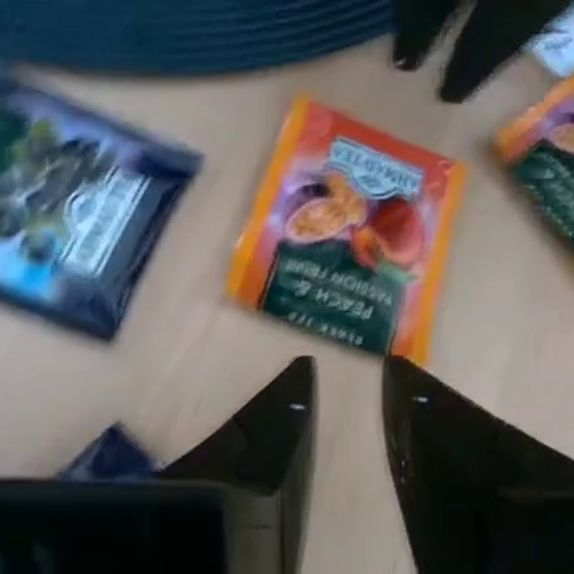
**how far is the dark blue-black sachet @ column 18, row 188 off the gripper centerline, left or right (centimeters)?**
8.8 centimeters left

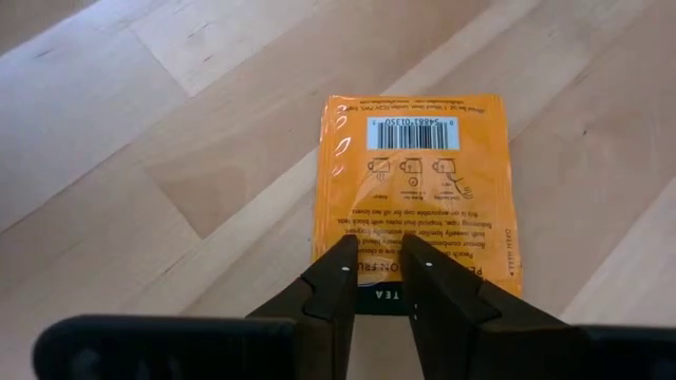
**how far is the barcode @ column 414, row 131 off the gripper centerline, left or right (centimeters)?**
1.2 centimeters right

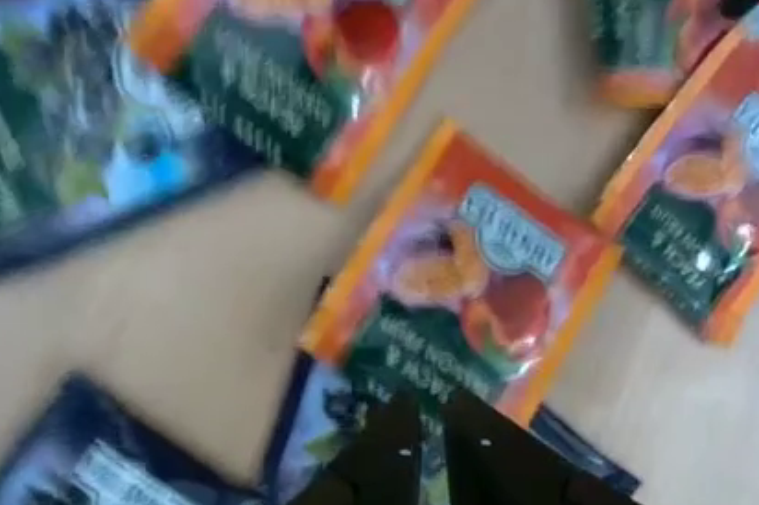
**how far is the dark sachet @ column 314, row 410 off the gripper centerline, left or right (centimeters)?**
2.2 centimeters left

